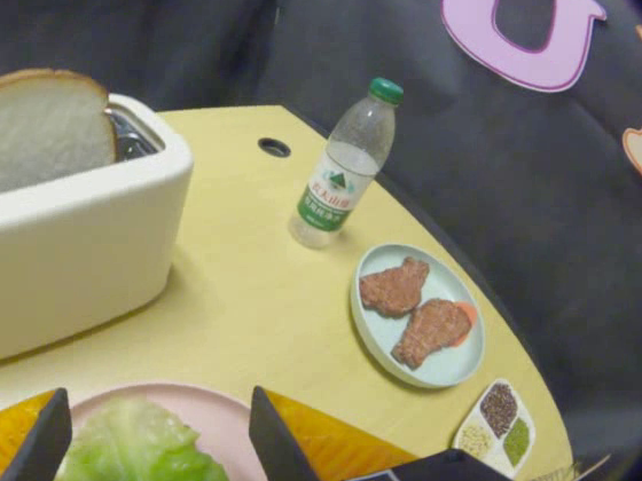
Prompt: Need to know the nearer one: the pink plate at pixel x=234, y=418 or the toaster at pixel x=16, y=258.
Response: toaster

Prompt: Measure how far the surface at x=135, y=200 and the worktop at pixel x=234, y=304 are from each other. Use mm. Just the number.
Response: 194

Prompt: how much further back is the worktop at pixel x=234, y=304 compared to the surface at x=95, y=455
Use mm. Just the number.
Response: 186

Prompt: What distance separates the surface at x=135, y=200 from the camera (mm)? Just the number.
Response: 188

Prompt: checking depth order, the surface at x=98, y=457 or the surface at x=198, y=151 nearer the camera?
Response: surface at x=98, y=457

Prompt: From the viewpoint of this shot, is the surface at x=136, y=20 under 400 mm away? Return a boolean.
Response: false

